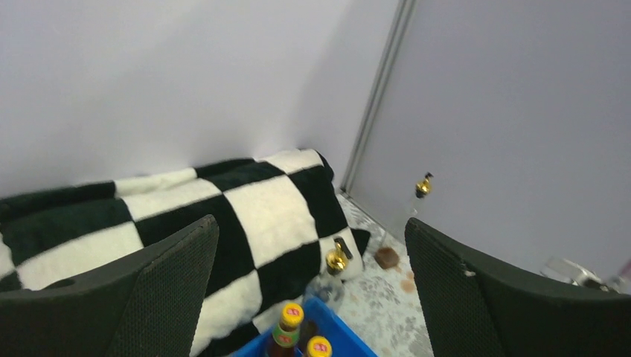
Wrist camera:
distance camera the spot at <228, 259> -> About 0.529 m.
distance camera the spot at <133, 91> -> About 0.502 m.
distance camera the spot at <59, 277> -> About 0.411 m.
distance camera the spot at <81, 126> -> About 0.476 m.
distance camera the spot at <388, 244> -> About 0.929 m.
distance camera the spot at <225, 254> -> About 0.528 m.
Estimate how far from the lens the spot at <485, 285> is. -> About 0.079 m.
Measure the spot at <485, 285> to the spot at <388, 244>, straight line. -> About 0.879 m.
